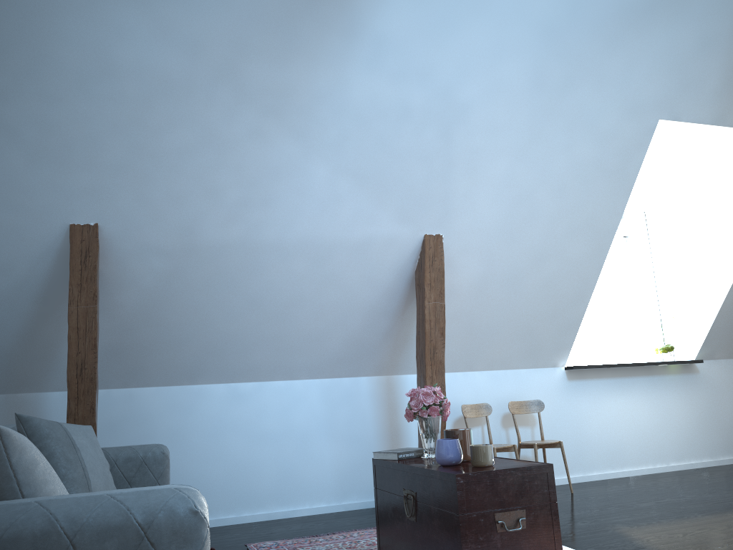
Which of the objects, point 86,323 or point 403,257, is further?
point 403,257

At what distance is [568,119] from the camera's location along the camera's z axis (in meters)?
4.26

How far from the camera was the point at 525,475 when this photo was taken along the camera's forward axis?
2424mm

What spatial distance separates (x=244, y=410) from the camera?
451 cm

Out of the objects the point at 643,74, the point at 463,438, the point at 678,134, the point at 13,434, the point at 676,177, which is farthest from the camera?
the point at 676,177

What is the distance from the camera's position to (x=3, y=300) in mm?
3739

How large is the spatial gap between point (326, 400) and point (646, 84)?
314cm

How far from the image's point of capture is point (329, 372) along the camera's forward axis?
4.72 m

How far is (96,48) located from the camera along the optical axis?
3237mm

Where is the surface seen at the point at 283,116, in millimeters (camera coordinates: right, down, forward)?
(-480, -921, 3687)

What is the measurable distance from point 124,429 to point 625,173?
394 centimetres

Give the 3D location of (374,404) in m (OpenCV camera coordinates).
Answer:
(0.06, 0.99, 4.83)

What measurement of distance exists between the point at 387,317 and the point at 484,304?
0.78m

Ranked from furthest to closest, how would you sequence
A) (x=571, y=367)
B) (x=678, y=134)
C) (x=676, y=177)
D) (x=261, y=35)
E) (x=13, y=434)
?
(x=676, y=177), (x=571, y=367), (x=678, y=134), (x=261, y=35), (x=13, y=434)

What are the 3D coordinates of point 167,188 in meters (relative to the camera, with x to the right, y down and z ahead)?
(-1.16, -0.50, 3.70)

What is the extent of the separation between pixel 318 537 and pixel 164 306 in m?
1.71

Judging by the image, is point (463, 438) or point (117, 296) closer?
point (463, 438)

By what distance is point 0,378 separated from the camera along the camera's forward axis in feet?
13.0

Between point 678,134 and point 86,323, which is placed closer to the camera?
point 86,323

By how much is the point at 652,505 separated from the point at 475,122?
271 cm

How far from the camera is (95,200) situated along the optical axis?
361 cm

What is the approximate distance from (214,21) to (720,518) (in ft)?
12.8

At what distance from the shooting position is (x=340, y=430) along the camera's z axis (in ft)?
15.4
